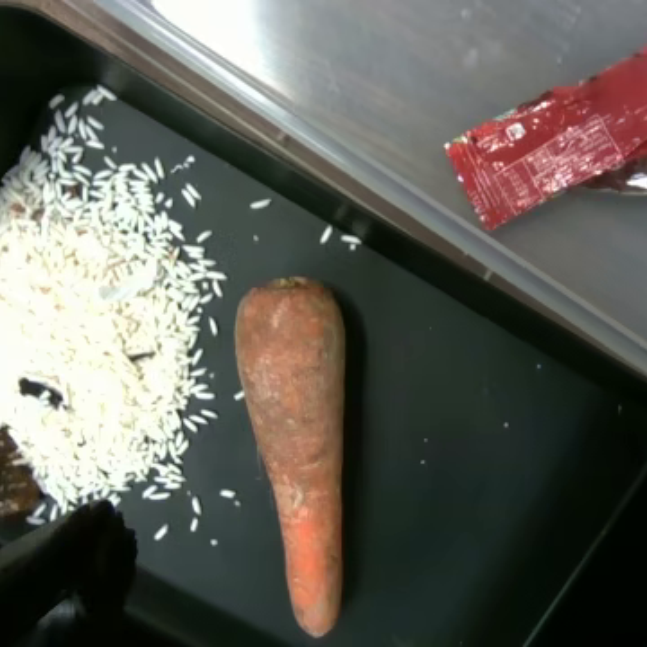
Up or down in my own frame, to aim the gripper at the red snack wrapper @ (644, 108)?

up

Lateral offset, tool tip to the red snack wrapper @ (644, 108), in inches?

right 2.8 in

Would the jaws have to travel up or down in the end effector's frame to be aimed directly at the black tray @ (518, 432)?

down

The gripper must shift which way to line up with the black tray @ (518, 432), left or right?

right

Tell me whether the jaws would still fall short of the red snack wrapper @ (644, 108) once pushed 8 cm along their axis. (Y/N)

Y

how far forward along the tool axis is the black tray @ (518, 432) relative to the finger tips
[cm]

10.4 cm

